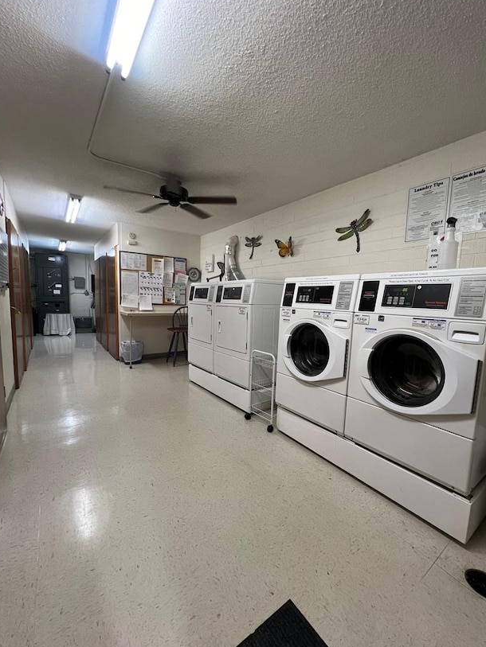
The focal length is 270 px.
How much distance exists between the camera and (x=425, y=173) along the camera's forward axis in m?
2.14

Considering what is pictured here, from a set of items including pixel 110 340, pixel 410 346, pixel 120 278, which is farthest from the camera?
pixel 110 340

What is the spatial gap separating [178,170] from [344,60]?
1709 mm

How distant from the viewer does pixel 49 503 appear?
59.9 inches

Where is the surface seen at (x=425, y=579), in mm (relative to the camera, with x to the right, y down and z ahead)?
(819, 1157, 1167)

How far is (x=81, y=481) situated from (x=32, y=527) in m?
0.35

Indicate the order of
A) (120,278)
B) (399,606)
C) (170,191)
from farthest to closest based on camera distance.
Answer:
1. (120,278)
2. (170,191)
3. (399,606)

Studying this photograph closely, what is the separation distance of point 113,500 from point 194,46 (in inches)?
98.4

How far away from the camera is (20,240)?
447 centimetres

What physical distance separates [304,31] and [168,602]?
256 centimetres

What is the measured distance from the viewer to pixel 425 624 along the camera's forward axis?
1.00 meters

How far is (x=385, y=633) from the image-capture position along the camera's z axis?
0.96 meters

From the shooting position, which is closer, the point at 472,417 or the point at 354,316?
the point at 472,417

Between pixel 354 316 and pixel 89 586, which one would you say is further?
pixel 354 316

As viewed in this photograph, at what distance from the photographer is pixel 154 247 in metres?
4.72

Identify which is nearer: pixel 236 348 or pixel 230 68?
pixel 230 68

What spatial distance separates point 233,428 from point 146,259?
11.1ft

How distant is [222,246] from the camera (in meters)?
4.55

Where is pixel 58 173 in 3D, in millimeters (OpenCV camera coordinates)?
(-1896, -1532, 2772)

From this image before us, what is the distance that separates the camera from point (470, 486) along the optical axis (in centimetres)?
131

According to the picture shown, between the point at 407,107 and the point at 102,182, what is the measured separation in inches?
113

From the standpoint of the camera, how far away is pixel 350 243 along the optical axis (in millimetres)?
2659

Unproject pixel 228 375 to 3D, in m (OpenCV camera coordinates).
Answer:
(-0.17, 0.60, 3.01)
